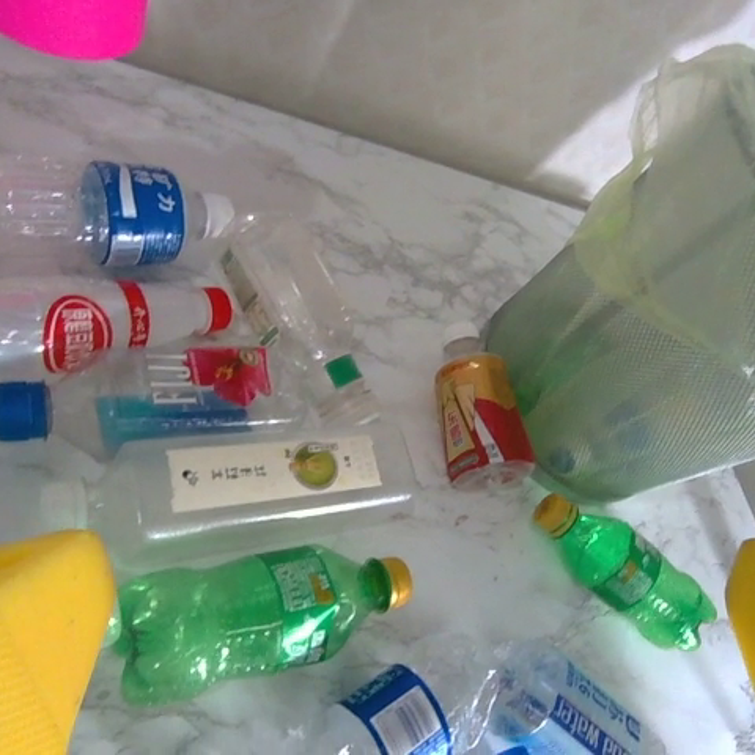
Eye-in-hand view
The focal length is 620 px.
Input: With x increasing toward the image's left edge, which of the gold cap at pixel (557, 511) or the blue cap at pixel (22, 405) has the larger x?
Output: the blue cap
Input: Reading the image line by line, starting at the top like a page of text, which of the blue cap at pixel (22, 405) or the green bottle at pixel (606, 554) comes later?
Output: the green bottle
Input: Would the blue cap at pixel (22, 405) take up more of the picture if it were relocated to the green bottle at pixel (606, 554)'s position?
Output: no
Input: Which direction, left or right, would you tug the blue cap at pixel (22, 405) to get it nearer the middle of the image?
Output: right
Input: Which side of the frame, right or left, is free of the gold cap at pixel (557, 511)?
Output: left
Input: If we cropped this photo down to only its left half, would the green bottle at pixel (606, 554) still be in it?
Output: no
